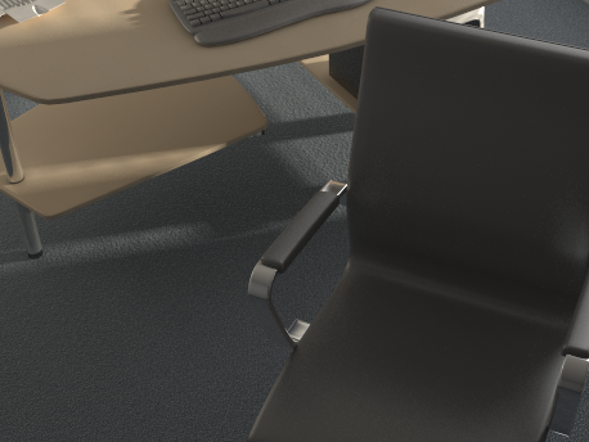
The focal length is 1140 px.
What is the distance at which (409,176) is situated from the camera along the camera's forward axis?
217 centimetres

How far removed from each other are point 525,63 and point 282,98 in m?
1.67

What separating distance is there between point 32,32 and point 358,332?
106 cm

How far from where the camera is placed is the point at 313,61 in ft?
11.5

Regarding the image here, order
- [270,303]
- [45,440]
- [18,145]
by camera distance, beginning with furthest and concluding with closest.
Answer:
[18,145] → [45,440] → [270,303]

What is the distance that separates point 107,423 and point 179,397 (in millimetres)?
180

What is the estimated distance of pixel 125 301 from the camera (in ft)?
9.87

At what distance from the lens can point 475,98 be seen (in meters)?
2.06

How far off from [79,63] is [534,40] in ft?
3.45

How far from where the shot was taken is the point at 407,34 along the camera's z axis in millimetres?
2062

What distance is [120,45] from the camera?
8.47 feet

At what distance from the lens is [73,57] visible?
2556 mm

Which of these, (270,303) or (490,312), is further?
(490,312)

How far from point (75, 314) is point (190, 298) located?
30cm

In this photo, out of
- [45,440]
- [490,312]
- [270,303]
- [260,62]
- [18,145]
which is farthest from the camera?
[18,145]

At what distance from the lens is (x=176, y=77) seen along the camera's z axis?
249 cm

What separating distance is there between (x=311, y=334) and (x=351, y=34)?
29.6 inches

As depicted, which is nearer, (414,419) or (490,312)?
(414,419)

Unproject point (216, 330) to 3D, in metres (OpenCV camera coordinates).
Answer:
(-0.20, 0.28, 2.92)

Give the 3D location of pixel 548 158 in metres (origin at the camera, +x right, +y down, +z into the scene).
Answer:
(0.46, -0.11, 2.05)

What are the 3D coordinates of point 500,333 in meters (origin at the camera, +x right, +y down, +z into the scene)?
(0.40, 0.22, 2.25)

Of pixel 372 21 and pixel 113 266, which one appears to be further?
pixel 113 266

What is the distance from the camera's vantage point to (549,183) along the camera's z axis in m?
2.06
